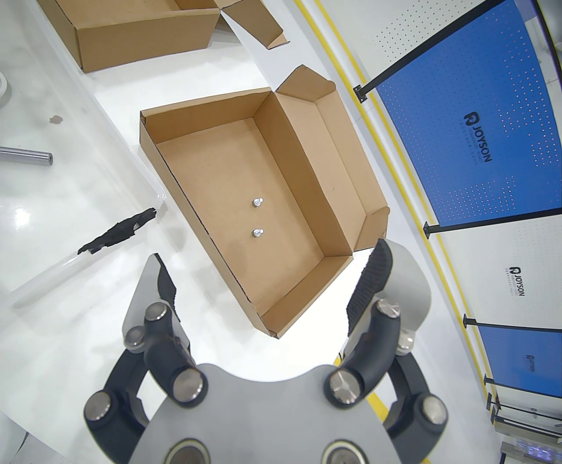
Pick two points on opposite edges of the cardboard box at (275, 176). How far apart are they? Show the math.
Real span: about 33.3 cm
Endpoints: (225, 94), (336, 276)
Span in the image = sqrt((336 - 225)^2 + (276 - 94)^2) = 213 px
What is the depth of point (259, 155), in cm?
39.0
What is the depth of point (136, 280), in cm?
26.7
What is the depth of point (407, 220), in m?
1.929
